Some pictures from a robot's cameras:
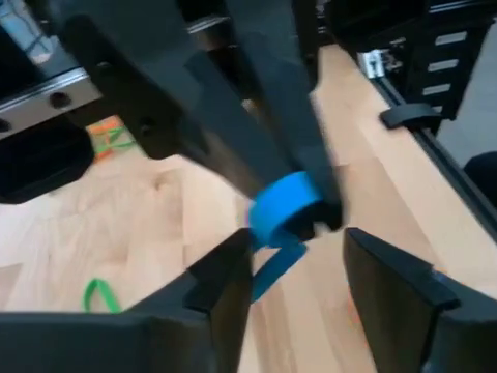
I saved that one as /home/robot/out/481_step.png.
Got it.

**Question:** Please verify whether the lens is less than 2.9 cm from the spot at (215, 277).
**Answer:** No

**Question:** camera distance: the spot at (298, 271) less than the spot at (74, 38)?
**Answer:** No

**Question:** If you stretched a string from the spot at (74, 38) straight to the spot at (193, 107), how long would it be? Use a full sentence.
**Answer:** A string stretched from the spot at (74, 38) to the spot at (193, 107) would measure 3.8 cm.

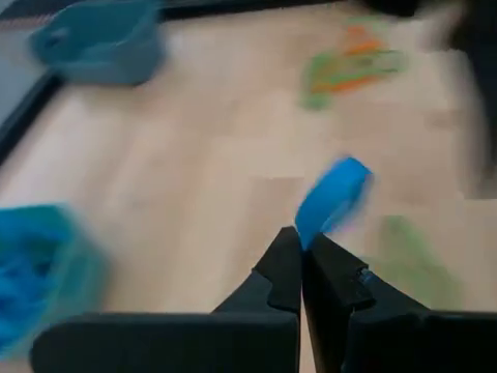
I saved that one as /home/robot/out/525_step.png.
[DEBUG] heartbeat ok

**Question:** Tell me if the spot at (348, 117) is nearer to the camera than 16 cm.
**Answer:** No

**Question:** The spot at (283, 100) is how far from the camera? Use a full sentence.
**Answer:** Along the camera's viewing axis, the spot at (283, 100) is 35.1 cm out.

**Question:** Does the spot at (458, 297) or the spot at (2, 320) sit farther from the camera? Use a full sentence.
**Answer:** For the spot at (458, 297) versus the spot at (2, 320), the deeper object is the spot at (2, 320).

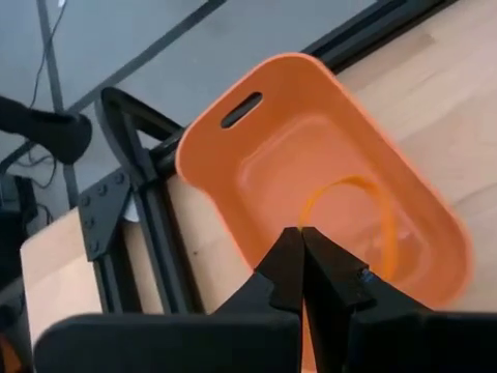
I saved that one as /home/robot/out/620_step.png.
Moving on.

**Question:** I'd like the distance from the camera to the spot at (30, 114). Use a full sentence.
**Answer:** In camera coordinates, the spot at (30, 114) has a depth of 152.7 cm.

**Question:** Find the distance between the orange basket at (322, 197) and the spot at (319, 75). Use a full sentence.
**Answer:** distance from the orange basket at (322, 197) to the spot at (319, 75) is roughly 7.6 cm

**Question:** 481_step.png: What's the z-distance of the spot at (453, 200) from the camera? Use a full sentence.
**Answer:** From where the picture was taken, the spot at (453, 200) is about 26.4 cm away.

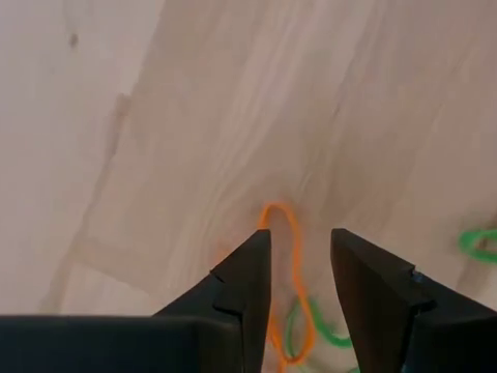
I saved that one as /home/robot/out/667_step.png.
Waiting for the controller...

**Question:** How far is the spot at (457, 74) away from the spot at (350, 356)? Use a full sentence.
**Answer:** The distance from the spot at (457, 74) to the spot at (350, 356) is 14.8 cm.

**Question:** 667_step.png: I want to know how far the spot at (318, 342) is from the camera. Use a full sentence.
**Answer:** The z-distance from the camera to the spot at (318, 342) is 17.1 cm.

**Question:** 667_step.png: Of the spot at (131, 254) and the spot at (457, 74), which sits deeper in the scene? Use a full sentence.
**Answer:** Of the spot at (131, 254) and the spot at (457, 74), the camera is farther from the spot at (131, 254).

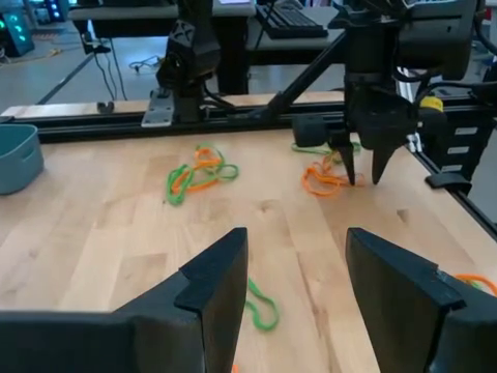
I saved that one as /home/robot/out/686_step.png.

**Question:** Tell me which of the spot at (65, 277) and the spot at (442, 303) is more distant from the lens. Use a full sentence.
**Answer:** Comparing how far the spot at (65, 277) and the spot at (442, 303) are from the camera, the farther is the spot at (65, 277).

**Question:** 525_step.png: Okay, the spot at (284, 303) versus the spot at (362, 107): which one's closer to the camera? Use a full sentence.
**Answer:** Depth-wise, of the spot at (284, 303) and the spot at (362, 107), the nearer is the spot at (284, 303).

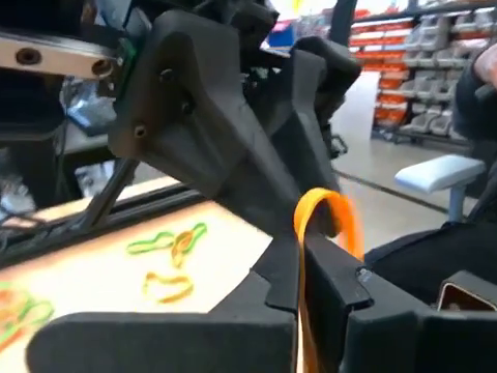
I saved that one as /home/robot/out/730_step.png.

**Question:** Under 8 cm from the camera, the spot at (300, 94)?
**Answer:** No

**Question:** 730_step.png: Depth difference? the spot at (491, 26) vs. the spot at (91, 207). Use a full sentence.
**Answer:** Seen from the camera, the spot at (491, 26) lies further off than the spot at (91, 207) by about 214.4 cm.

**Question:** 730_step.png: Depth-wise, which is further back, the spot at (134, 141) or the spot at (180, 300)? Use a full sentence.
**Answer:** From the camera's viewpoint, the farther of the spot at (134, 141) and the spot at (180, 300) is the spot at (180, 300).

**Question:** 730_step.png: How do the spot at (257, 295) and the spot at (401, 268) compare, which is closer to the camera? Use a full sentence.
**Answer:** Depth-wise, of the spot at (257, 295) and the spot at (401, 268), the nearer is the spot at (257, 295).

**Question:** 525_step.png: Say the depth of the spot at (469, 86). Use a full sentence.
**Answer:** The camera sees the spot at (469, 86) at a depth of 13.3 cm.

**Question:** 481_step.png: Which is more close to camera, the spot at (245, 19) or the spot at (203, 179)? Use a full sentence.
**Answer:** The spot at (245, 19) and the spot at (203, 179) differ in depth, and the closer of them is the spot at (245, 19).

